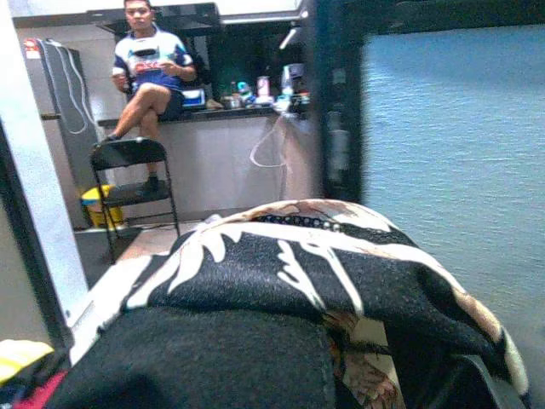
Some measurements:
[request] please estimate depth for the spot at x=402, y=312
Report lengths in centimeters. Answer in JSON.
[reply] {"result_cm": 6.5}
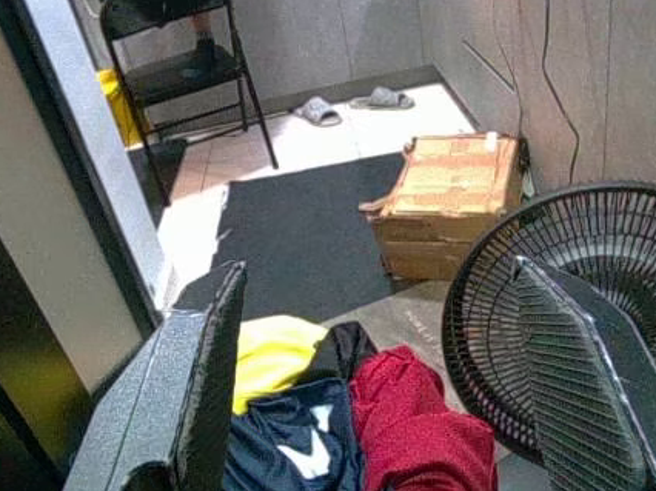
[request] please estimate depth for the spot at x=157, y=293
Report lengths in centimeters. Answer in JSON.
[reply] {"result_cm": 139.7}
